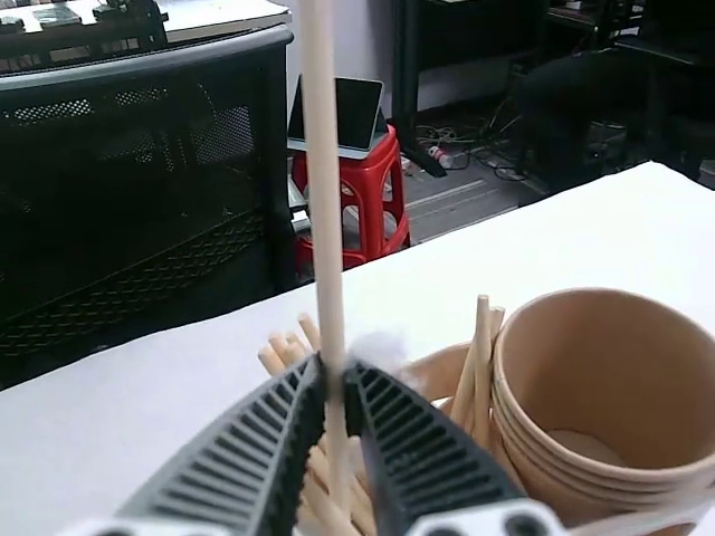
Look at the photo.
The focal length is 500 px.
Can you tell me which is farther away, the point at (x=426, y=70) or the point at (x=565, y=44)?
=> the point at (x=426, y=70)
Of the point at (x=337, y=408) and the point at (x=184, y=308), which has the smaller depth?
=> the point at (x=337, y=408)
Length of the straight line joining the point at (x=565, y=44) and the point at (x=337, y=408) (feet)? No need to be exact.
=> 7 feet
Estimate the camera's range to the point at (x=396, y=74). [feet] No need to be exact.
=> 7 feet
